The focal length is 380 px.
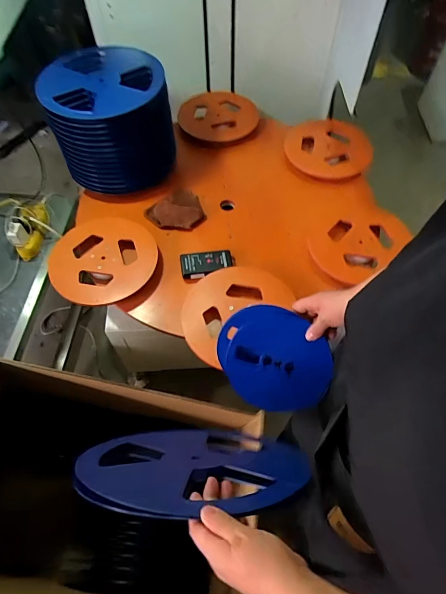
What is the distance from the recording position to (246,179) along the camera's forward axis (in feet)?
3.689

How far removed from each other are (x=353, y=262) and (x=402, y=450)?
2.478 ft

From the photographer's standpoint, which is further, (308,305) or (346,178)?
(346,178)

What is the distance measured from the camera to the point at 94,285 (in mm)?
918

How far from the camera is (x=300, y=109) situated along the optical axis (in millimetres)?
1415

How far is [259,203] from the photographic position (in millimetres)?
1100

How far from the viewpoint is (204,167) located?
111.0 cm

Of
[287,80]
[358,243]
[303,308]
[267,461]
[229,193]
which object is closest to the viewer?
[267,461]

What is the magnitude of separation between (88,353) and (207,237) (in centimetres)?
62.8

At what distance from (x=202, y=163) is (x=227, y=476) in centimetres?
86.4

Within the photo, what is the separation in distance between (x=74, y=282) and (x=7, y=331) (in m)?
0.221

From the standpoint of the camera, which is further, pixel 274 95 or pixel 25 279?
pixel 274 95

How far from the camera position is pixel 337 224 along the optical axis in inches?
39.78

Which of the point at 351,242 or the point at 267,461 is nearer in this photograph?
the point at 267,461

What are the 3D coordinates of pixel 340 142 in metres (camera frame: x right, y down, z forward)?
(0.352, -0.466, 1.154)

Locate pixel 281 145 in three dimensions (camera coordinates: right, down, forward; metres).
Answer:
(0.183, -0.477, 1.205)

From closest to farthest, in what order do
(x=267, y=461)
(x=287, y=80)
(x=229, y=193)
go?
(x=267, y=461) < (x=229, y=193) < (x=287, y=80)

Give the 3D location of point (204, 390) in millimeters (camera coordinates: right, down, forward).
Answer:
(-62, 321, 1318)

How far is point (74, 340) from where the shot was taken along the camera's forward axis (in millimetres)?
1347

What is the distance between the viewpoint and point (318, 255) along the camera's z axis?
979 mm

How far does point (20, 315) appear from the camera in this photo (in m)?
0.956

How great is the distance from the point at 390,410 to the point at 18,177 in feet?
6.289

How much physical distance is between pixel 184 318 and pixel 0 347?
17.60 inches
